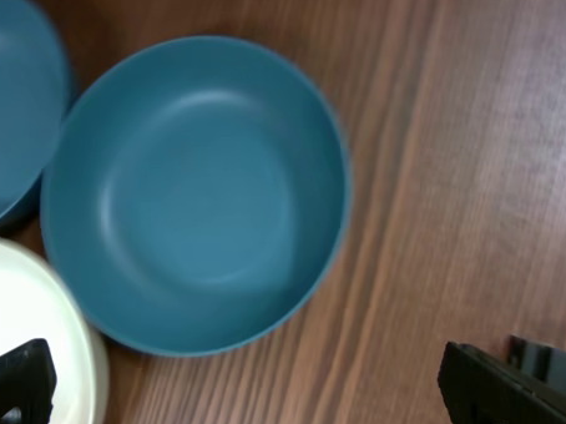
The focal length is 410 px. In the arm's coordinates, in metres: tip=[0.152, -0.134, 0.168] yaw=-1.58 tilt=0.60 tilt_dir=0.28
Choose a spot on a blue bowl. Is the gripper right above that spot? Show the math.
Blue bowl: at (195, 183)
Spot straight below the gripper: (305, 307)
Offset right in the image ≈ -0.083 m
Offset up in the image ≈ 0.083 m
Image right, in the arm's axes = (cos(yaw), sin(yaw)) = (cos(-1.58), sin(-1.58)) = (-0.009, -1.000)
Image up, in the arm's axes = (-sin(yaw), cos(yaw)) = (1.000, -0.009)
Move = offset right × image right + offset up × image up = -0.083 × (-0.009, -1.000) + 0.083 × (1.000, -0.009) = (0.084, 0.082) m
New position = tip + move = (0.152, -0.134) + (0.084, 0.082) = (0.236, -0.052) m
Length of the move = √(0.084² + 0.082²) = 0.117 m
Lined up (within 0.02 m)? 0.117 ≥ 0.02, so no
